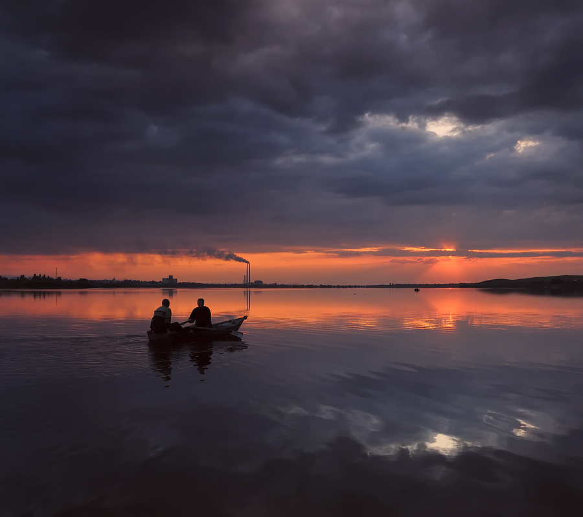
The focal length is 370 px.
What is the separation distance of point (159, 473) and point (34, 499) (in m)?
2.12

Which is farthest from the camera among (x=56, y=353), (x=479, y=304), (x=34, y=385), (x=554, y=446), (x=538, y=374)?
(x=479, y=304)

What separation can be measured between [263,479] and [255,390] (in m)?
6.21

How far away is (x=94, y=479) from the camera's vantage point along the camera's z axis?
7297 mm

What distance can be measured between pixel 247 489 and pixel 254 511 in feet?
2.24

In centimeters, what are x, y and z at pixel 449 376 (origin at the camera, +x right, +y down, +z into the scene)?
(676, 504, 1595)

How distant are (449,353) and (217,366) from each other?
1286 cm

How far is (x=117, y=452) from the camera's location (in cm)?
842

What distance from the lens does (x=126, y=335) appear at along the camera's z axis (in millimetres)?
26031

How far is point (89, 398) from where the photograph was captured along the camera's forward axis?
40.5 ft

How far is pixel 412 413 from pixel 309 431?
345 centimetres

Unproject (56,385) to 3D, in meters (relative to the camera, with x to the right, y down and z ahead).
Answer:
(-8.81, 4.74, 13.91)

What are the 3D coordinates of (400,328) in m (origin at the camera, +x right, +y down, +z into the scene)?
(9.52, 6.07, 32.44)

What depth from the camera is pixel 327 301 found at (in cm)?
7600

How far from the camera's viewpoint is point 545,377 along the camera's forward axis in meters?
15.9

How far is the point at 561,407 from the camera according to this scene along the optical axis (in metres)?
12.0

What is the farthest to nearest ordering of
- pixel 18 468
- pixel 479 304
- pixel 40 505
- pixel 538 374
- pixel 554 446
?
pixel 479 304 → pixel 538 374 → pixel 554 446 → pixel 18 468 → pixel 40 505

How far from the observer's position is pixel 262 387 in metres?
14.1

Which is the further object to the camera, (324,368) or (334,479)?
(324,368)

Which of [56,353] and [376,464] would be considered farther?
[56,353]

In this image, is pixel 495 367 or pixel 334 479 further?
pixel 495 367

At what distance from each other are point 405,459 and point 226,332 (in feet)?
60.8

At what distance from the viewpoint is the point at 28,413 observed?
10812mm
